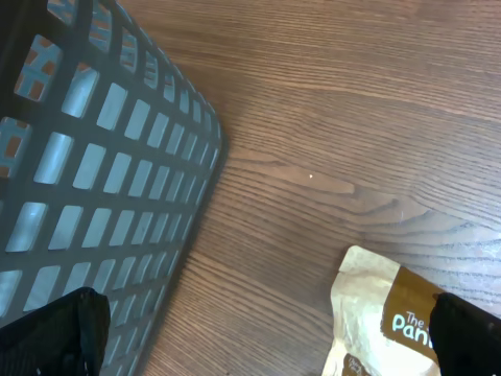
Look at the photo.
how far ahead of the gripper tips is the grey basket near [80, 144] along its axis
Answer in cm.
10.0 cm
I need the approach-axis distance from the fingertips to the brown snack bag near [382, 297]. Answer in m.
0.127 m
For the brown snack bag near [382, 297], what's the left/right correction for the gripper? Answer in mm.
91 mm to the right
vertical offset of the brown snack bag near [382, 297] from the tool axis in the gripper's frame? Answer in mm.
118 mm down
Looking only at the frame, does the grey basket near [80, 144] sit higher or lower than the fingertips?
higher
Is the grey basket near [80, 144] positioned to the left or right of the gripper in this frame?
left
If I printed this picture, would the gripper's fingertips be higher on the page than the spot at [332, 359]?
yes
